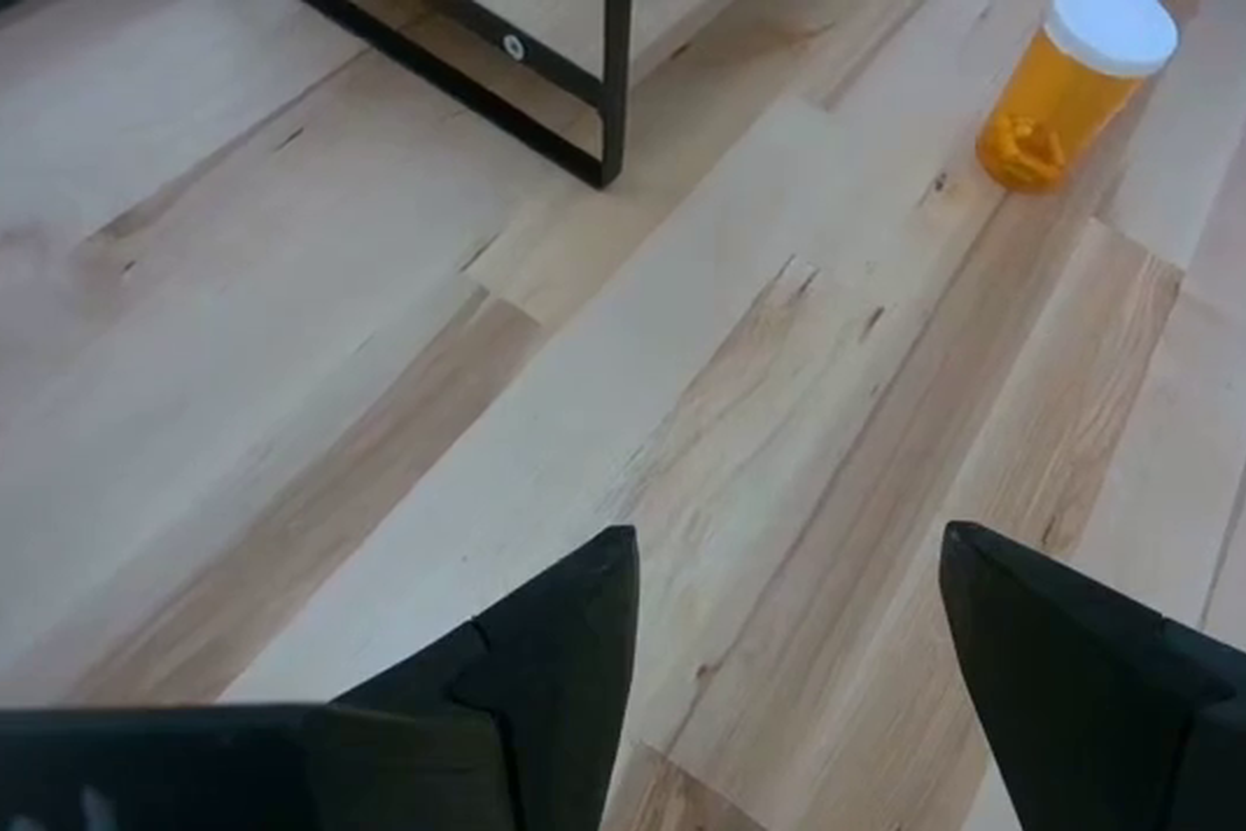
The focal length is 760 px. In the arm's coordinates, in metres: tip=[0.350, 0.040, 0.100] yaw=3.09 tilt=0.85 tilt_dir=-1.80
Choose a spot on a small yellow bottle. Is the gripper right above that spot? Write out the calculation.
Small yellow bottle: pixel (1104, 38)
Going straight down, the gripper lands at: (684, 683)
Error right in the image ≈ 0.127 m
Error up in the image ≈ 0.197 m
Image right, in the arm's axes = (cos(yaw), sin(yaw)) = (cos(3.09), sin(3.09)) = (-0.999, 0.052)
Image up, in the arm's axes = (-sin(yaw), cos(yaw)) = (-0.052, -0.999)
Move = error right × image right + error up × image up = 0.127 × (-0.999, 0.052) + 0.197 × (-0.052, -0.999) = (-0.137, -0.190) m
Target = tip + move = (0.350, 0.040) + (-0.137, -0.190) = (0.213, -0.150) m
Distance to move = √((-0.137)² + (-0.190)²) = 0.234 m
Lined up (within 0.02 m)? 0.234 ≥ 0.02, so no
